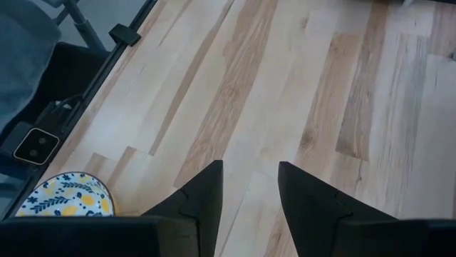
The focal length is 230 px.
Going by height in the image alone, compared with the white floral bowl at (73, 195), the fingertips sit higher.
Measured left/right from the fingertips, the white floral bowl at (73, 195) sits 20.5 centimetres to the left.
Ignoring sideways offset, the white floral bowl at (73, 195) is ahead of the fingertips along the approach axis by 13.8 centimetres.
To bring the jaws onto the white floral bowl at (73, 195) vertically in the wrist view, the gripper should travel 11.6 centimetres down.
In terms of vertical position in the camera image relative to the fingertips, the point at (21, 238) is further down.
